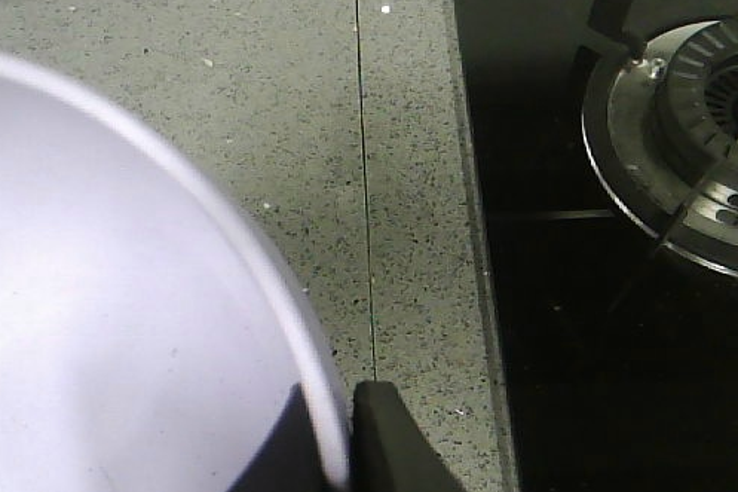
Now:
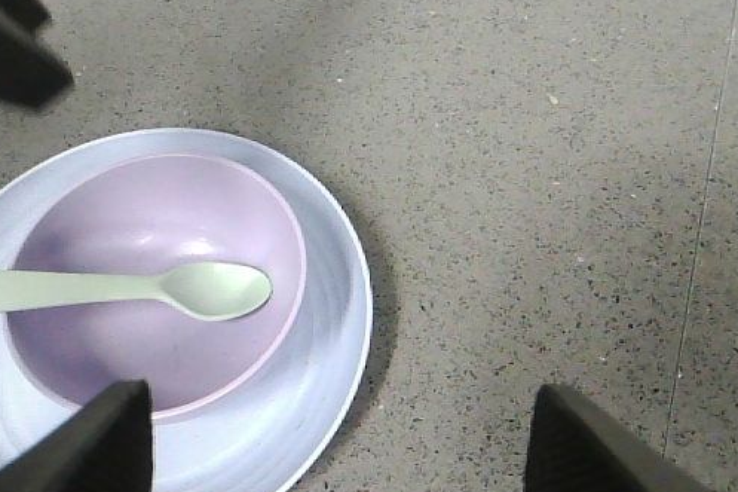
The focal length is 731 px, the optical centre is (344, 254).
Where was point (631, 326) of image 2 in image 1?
[324, 251]
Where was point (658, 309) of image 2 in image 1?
[343, 228]
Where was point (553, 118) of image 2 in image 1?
[212, 80]
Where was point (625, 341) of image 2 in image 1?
[321, 266]
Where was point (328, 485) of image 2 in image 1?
out of view
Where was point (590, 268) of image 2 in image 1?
[276, 210]
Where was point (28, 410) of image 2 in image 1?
out of view
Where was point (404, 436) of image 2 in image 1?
hidden
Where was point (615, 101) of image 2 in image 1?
[266, 48]
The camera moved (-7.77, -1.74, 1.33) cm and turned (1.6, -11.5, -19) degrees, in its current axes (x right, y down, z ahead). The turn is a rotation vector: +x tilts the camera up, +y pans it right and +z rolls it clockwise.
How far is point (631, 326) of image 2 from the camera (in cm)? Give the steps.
Match in image 1: (324, 251)
Lens distortion: small
Corrected for the turn = (324, 251) rotated by (-1.6, 11.5, 19) degrees = (468, 289)
Disparity in x = 468 - 631 = -163 px
Pixels from centre = 468 - 344 = 124 px
Depth = (focal length * move right - pixels from centre * move ahead) / disparity = (731 * (-7.77) - 124 * 1.33) / (-163) = (-5679.87 - 164.92) / (-163) = -5844.79 / (-163) = 35.9 cm
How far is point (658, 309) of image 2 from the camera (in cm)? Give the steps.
Match in image 1: (343, 228)
Lens distortion: small
Corrected for the turn = (343, 228) rotated by (-1.6, 11.5, 19) degrees = (494, 273)
Disparity in x = 494 - 658 = -164 px
Pixels from centre = 494 - 344 = 150 px
Depth = (focal length * move right - pixels from centre * move ahead) / disparity = (731 * (-7.77) - 150 * 1.33) / (-164) = (-5679.87 - 199.5) / (-164) = -5879.37 / (-164) = 35.8 cm
